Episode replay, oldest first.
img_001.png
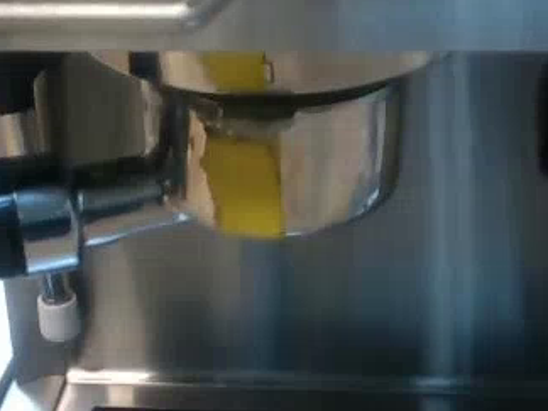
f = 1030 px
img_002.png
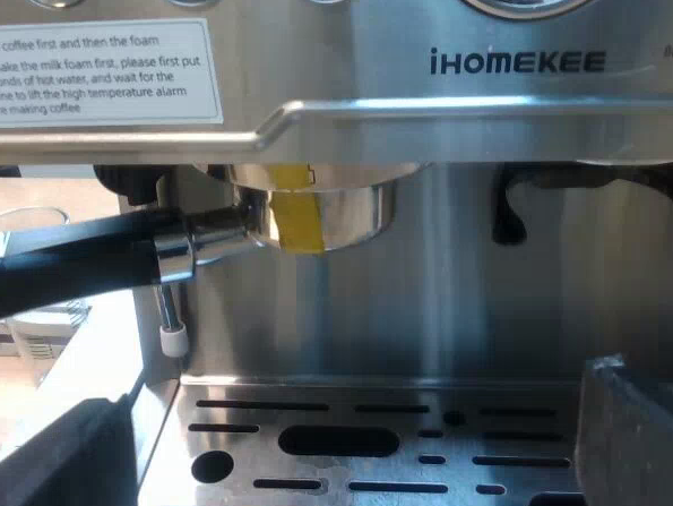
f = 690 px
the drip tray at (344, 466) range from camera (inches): 12.1
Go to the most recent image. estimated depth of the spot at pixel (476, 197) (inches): 12.0
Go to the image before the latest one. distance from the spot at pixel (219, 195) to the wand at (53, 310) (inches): 5.1
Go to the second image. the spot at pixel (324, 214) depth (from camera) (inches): 8.9
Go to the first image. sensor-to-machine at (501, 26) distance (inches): 6.6
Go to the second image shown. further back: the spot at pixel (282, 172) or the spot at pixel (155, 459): spot at pixel (155, 459)
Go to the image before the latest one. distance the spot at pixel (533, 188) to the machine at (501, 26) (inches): 6.0
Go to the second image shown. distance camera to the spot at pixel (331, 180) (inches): 7.9
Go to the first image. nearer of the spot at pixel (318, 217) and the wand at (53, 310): spot at pixel (318, 217)
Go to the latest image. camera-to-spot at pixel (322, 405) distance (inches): 13.6
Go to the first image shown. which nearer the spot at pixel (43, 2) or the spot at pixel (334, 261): spot at pixel (43, 2)
